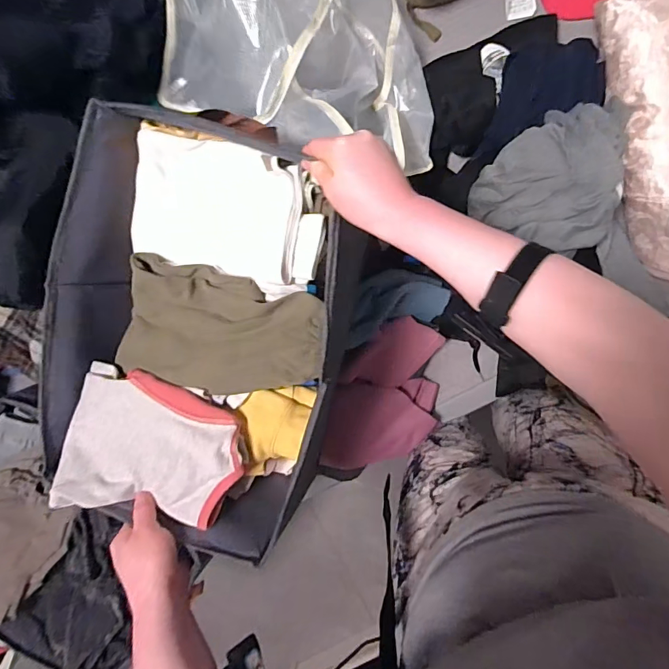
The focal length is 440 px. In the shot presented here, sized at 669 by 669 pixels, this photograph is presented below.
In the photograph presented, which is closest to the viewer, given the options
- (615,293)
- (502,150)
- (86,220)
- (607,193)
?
(615,293)

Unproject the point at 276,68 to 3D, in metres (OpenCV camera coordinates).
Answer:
(-0.083, -0.393, 0.612)

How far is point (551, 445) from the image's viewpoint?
0.643 meters

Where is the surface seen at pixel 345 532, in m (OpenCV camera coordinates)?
(0.058, 0.710, 1.722)

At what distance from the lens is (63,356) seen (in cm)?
57.3

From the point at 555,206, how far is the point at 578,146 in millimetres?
97

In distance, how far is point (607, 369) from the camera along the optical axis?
303 mm

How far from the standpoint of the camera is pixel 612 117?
61.0cm

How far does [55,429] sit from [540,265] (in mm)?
583

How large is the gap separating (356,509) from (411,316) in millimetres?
1169

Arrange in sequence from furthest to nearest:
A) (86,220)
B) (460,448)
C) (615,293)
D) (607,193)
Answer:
(460,448) > (607,193) > (86,220) > (615,293)

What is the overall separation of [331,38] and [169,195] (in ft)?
1.523

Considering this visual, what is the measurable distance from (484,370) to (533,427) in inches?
6.45

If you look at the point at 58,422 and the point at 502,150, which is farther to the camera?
the point at 502,150

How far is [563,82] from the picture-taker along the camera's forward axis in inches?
26.67

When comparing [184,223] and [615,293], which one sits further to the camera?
[184,223]

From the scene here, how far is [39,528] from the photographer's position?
864 millimetres

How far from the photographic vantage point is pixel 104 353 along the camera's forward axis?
60.2 cm

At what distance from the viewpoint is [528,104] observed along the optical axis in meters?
0.709

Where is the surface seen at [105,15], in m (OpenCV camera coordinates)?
(-0.342, -0.484, 0.648)

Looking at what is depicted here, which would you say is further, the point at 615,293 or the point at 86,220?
the point at 86,220

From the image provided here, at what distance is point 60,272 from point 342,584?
1528 millimetres

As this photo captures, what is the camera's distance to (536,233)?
63.8 centimetres
